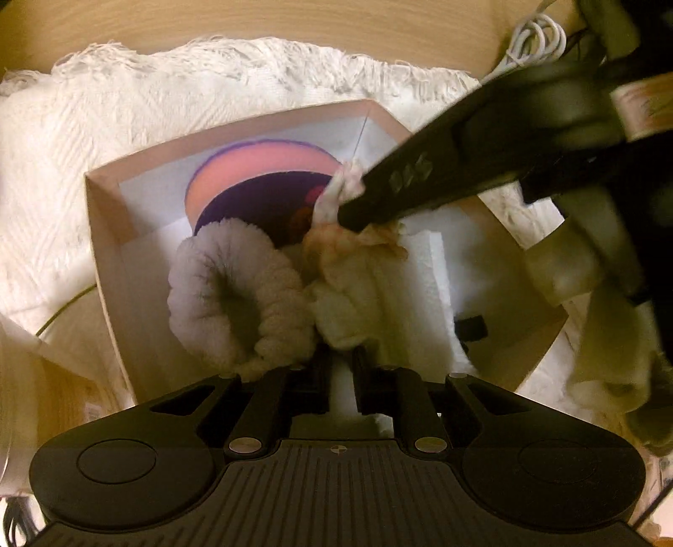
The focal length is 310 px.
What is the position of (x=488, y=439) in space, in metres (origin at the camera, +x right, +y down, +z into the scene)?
(0.034, 0.035, 0.059)

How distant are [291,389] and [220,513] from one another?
0.055m

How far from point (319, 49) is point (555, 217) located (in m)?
0.268

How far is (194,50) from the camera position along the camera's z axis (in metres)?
0.155

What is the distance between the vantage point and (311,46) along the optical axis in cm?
17.8

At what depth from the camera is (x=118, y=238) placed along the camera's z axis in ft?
0.488

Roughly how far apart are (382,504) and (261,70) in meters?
0.233

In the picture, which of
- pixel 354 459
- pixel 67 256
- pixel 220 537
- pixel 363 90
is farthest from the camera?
pixel 363 90

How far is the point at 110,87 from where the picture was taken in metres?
0.126

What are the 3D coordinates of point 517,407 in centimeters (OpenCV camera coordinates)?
(4.9, 3.4, 7.2)

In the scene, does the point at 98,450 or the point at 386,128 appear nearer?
the point at 98,450

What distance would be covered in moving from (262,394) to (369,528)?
52 mm

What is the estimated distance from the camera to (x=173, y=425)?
6.3cm

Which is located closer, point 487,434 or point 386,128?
point 487,434

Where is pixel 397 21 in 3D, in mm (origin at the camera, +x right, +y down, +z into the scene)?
(42, -183, 161)

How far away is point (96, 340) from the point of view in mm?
131

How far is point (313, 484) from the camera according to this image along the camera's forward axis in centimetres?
5.0

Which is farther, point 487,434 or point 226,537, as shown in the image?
point 487,434

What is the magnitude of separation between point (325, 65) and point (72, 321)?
23.2 centimetres

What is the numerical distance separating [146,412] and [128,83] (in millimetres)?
184

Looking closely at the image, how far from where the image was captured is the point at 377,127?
0.185 metres

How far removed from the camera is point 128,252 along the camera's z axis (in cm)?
15.3

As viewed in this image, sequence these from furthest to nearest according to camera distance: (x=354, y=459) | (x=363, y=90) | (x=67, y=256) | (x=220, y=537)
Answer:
1. (x=363, y=90)
2. (x=67, y=256)
3. (x=354, y=459)
4. (x=220, y=537)
